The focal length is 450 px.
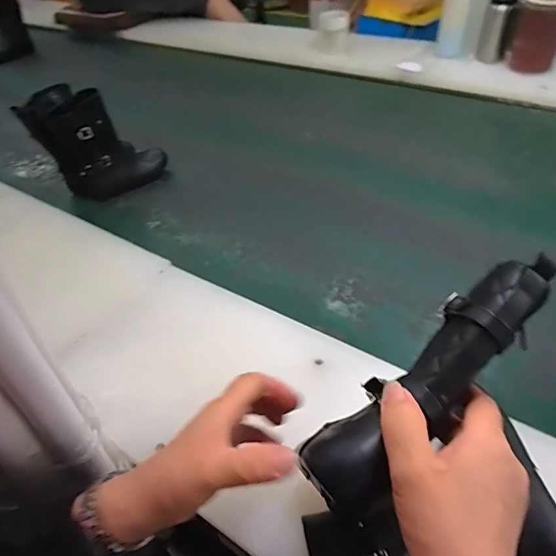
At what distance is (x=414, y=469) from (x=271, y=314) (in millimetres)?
363

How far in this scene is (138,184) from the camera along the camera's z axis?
0.958m

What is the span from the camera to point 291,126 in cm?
116.2

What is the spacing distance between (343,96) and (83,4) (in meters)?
1.345

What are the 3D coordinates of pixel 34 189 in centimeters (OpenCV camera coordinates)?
(-52.0, -18.9, 96.3)

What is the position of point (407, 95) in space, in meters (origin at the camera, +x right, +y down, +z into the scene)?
(0.323, -0.457, 1.112)

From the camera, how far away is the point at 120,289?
0.648 meters

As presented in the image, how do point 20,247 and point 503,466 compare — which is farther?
point 20,247

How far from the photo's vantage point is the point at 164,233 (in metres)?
0.838

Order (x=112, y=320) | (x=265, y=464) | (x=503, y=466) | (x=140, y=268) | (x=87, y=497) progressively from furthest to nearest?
(x=140, y=268) → (x=112, y=320) → (x=87, y=497) → (x=265, y=464) → (x=503, y=466)

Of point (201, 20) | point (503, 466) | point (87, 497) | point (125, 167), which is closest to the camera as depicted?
point (503, 466)

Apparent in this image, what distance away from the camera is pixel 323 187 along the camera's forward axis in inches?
39.96

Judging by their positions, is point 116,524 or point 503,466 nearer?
point 503,466

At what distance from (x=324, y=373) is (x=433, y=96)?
85.8 cm

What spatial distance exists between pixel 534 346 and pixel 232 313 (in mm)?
401

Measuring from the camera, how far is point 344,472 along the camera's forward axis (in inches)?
10.88

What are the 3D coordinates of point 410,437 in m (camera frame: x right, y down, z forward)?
(0.073, 0.088, 0.246)

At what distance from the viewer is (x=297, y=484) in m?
0.449

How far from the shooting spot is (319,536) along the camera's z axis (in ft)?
1.197

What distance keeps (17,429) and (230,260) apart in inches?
17.03

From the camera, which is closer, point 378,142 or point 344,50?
point 378,142

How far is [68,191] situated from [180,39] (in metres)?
1.086

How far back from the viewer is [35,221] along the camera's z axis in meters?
0.784
